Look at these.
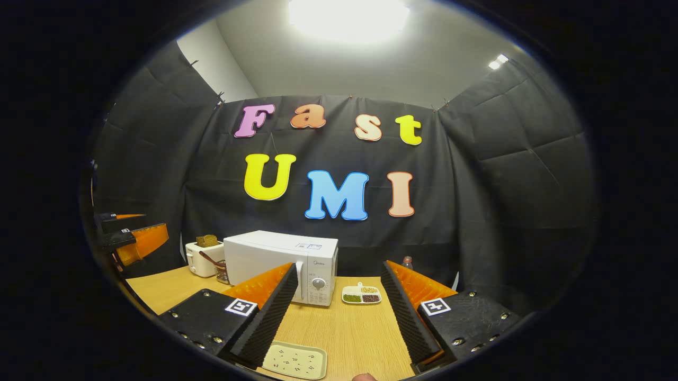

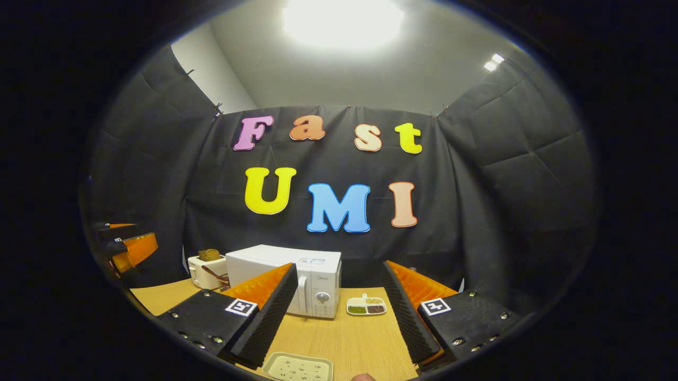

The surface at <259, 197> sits 93.0 cm from the camera.
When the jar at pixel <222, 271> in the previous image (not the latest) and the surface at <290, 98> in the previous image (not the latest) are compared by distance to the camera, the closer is the jar at pixel <222, 271> in the previous image (not the latest).
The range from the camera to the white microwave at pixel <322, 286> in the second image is 45.0 cm.
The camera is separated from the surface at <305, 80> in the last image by 188.6 cm.
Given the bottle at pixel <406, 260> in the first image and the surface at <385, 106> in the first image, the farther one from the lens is the surface at <385, 106> in the first image.
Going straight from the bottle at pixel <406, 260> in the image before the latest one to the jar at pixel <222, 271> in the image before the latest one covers 72.4 cm.
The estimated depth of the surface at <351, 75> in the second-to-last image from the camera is 182.1 cm.
